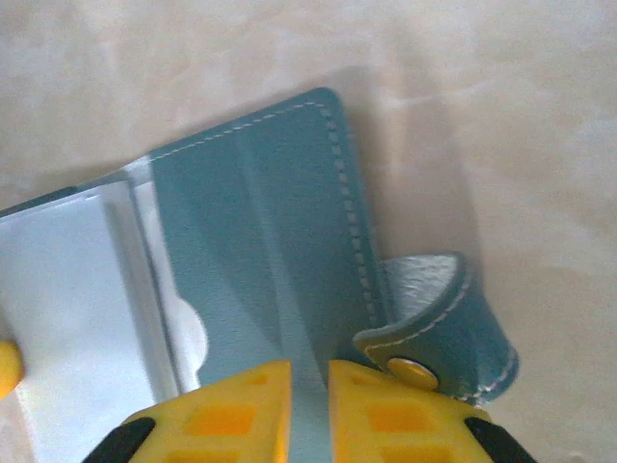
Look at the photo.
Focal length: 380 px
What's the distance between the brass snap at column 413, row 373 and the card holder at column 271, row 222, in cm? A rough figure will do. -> It comes to 5 cm.
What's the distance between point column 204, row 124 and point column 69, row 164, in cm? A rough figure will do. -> It comes to 6 cm.
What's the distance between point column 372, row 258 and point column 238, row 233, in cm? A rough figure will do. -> It comes to 3 cm.
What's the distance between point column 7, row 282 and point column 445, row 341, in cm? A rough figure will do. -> It comes to 15 cm.
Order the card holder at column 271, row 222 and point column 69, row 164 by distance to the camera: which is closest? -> The card holder at column 271, row 222 is closest.
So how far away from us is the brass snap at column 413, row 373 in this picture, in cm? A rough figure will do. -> Roughly 8 cm from the viewpoint.
